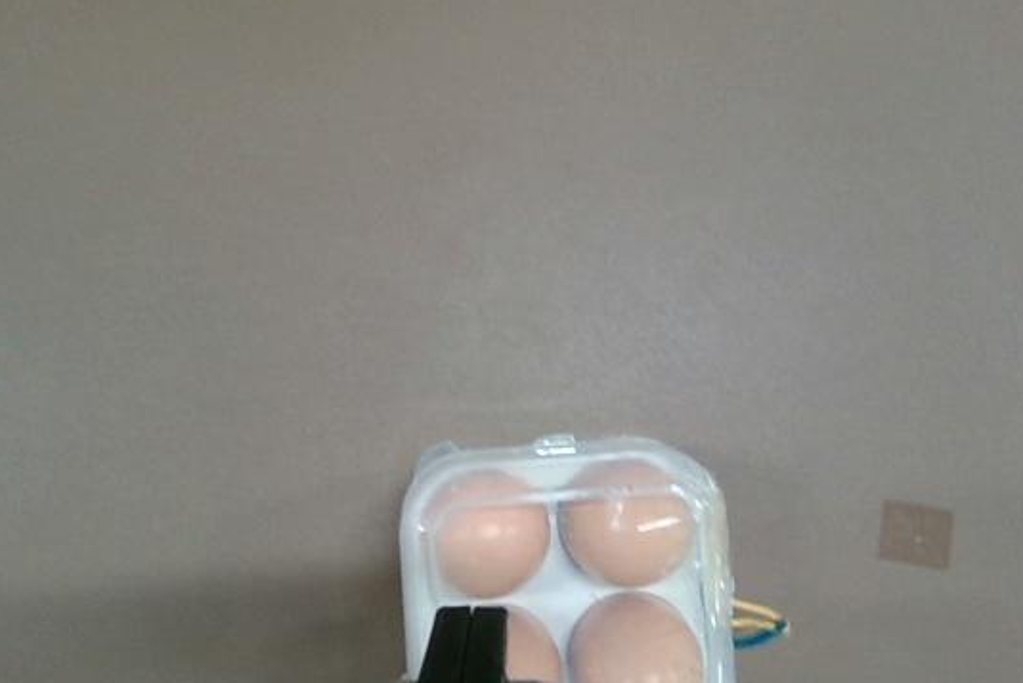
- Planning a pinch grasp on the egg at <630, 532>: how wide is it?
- 4.2 centimetres
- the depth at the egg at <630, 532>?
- 23.4 centimetres
